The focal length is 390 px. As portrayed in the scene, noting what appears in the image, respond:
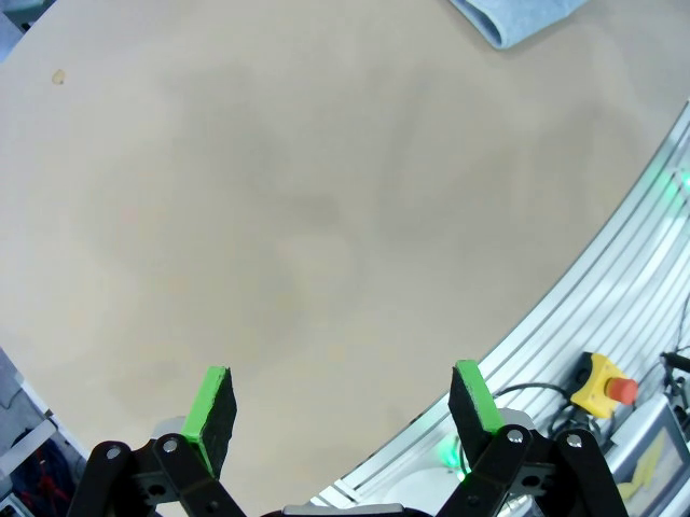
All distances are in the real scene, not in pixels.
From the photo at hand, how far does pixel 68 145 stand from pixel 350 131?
0.887ft

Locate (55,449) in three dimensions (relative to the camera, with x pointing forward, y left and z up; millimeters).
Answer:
(1074, 1088, -699)

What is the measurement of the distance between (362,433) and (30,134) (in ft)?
1.474

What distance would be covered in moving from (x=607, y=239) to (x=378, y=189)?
0.413 metres

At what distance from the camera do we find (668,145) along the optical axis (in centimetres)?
50.2

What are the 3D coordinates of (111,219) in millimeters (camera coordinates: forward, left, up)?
(309, 209, 41)

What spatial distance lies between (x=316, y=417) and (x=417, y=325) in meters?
0.125

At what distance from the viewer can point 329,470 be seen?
0.348 metres

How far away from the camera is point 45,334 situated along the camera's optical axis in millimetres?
311

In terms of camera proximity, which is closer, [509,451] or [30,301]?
[509,451]

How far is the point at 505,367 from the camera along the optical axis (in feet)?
1.654

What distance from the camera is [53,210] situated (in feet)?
0.990

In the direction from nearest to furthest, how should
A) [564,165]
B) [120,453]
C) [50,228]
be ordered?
[120,453], [50,228], [564,165]

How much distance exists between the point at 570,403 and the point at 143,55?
70.2 cm

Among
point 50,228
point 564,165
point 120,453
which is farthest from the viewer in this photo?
point 564,165

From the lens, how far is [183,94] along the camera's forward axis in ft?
1.001

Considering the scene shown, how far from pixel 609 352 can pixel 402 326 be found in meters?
0.432

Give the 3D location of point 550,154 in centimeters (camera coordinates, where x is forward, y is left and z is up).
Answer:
(34.0, -20.4, 10.9)

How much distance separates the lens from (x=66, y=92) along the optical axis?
0.291 m

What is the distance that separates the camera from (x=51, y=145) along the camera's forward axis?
295 mm

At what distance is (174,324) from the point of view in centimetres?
32.3

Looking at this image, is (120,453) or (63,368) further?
(63,368)

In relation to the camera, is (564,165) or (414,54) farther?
(564,165)
